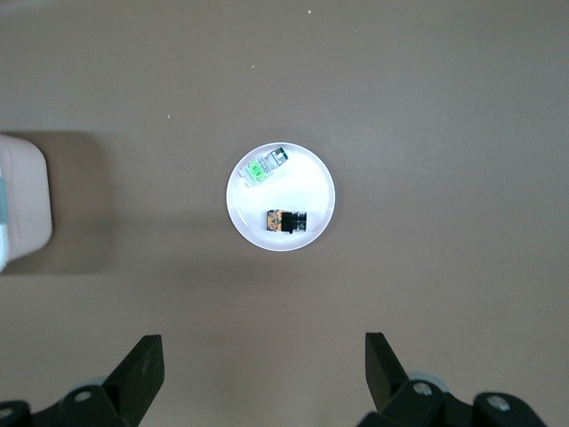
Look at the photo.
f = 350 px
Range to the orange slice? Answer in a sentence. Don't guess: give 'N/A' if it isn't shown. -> N/A
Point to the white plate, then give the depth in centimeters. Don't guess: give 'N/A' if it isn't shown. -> (322,206), 59.5 centimeters
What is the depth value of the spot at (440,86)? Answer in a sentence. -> Its depth is about 57.4 centimeters.
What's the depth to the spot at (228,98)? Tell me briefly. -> Maybe 58.6 centimeters.
